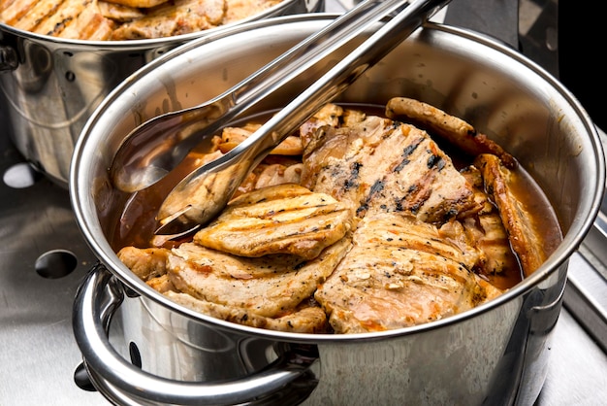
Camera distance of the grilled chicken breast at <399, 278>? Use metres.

Approximately 0.599 metres.

